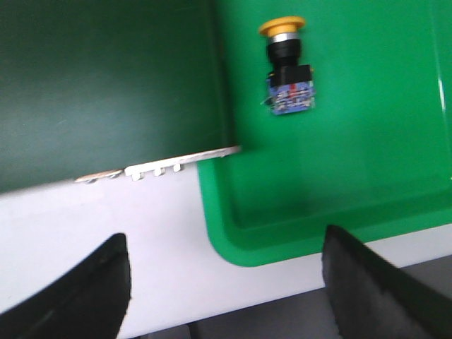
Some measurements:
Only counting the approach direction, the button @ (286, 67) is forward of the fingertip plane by 8 in.
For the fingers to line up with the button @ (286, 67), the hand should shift 2 in right.
